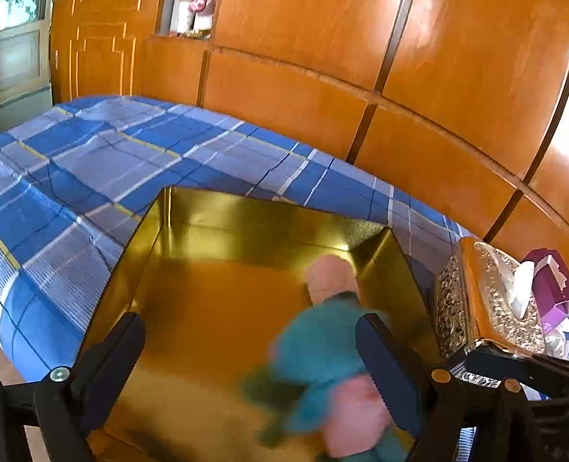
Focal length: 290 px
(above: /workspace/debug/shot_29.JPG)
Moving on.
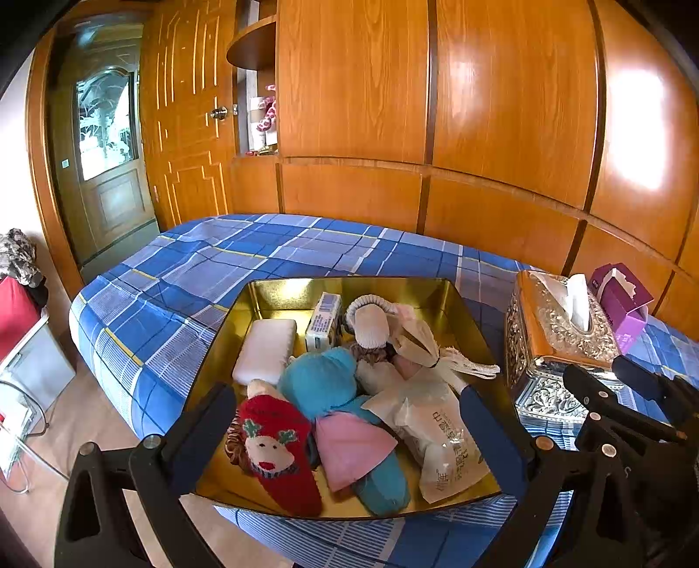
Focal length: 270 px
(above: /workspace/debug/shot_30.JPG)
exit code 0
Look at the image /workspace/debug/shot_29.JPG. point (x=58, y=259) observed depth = 9 inches
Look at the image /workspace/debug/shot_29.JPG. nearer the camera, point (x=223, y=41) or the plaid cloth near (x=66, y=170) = The plaid cloth near (x=66, y=170)
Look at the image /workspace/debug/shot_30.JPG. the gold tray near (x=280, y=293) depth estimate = 14 inches
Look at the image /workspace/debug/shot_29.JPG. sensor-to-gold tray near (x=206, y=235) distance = 12 inches
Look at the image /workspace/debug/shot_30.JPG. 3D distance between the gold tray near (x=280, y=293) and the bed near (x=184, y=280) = 9 inches
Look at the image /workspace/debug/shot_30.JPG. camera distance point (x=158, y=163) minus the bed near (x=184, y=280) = 31 inches
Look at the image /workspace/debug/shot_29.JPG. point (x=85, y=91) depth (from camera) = 45 inches
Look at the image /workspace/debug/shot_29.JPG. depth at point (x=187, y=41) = 22 inches
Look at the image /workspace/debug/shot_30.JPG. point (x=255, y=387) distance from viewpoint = 7 inches
